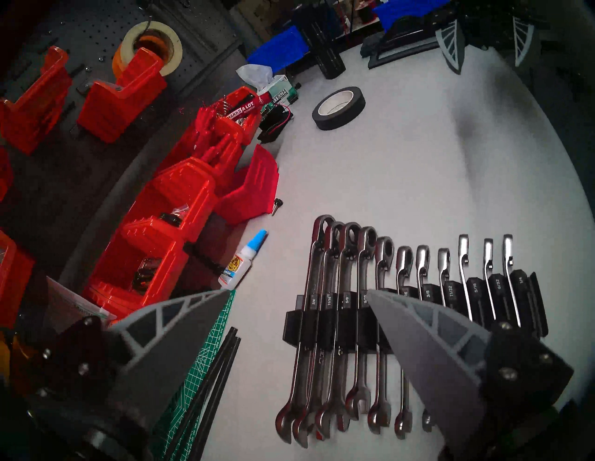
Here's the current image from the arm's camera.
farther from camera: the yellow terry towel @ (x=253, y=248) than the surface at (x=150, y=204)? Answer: I can't see the yellow terry towel here.
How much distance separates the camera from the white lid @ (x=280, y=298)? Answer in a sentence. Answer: The camera can't see the white lid from here.
